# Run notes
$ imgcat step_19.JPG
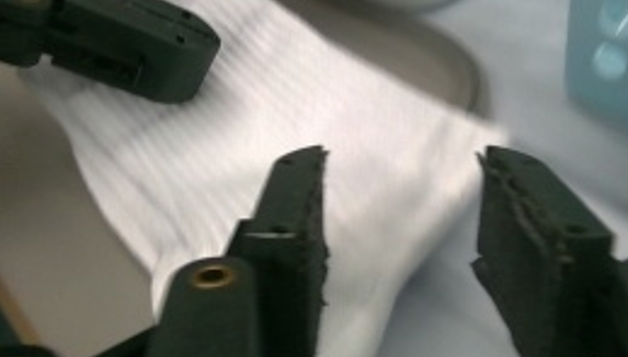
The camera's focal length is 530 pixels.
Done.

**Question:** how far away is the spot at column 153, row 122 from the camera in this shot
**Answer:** The range from the camera to the spot at column 153, row 122 is 6.7 inches.

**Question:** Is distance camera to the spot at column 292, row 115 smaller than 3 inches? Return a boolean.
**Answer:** false

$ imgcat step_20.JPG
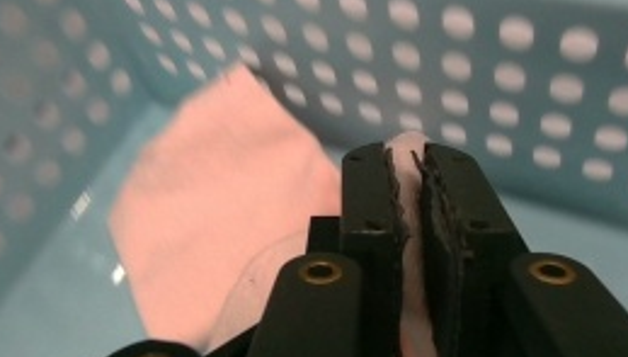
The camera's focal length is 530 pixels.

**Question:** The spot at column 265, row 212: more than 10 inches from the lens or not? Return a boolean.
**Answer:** false

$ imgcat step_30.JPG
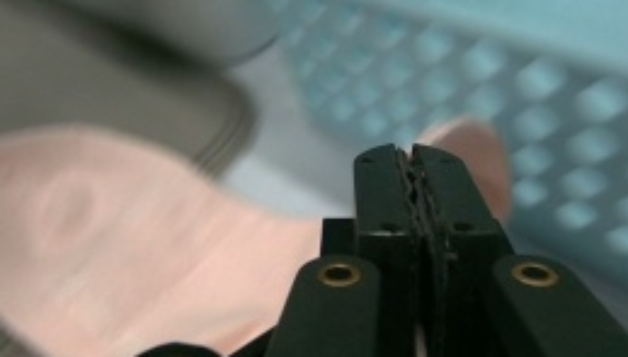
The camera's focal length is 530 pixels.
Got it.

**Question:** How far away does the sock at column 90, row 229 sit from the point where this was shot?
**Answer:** The range from the camera to the sock at column 90, row 229 is 7.9 inches.

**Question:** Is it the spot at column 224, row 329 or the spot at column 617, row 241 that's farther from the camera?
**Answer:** Out of the spot at column 224, row 329 and the spot at column 617, row 241, the one further from the camera is the spot at column 224, row 329.

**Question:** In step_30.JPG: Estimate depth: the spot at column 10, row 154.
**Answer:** Relative to the camera, the spot at column 10, row 154 sits at a depth of 8.3 inches.

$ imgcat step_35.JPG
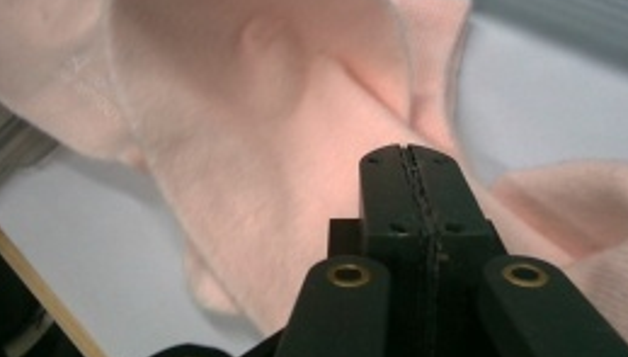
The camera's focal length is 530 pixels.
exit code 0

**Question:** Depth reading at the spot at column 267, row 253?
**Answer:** In camera coordinates, the spot at column 267, row 253 has a depth of 4.0 inches.

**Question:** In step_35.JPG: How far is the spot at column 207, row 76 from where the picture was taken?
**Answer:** Measured from the camera, the spot at column 207, row 76 is 4.4 inches away.

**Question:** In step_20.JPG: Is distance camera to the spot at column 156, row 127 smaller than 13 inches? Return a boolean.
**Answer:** true

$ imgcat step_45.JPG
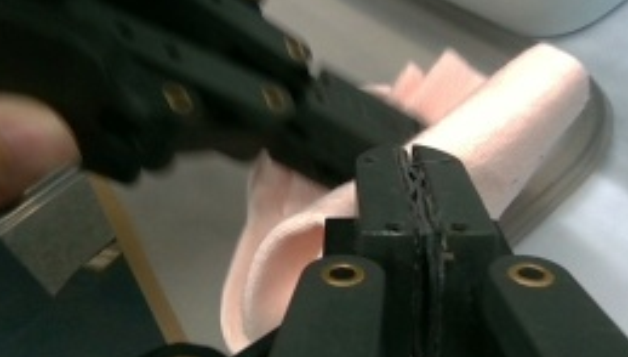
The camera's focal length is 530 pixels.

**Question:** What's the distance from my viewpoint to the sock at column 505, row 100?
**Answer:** The camera sees the sock at column 505, row 100 at a depth of 3.9 inches.

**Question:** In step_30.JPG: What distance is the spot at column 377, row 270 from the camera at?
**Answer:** The range from the camera to the spot at column 377, row 270 is 2.8 inches.

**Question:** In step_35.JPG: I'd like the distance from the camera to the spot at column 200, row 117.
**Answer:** The distance between the lens and the spot at column 200, row 117 is 4.4 inches.

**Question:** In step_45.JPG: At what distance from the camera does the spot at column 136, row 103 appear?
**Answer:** From the lens, the spot at column 136, row 103 is about 4.0 inches away.

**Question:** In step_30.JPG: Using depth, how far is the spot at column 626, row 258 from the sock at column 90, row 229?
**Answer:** distance from the spot at column 626, row 258 to the sock at column 90, row 229 is roughly 7.1 inches

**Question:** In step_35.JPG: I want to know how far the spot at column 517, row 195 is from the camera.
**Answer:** The photo places the spot at column 517, row 195 at a depth of 3.8 inches.

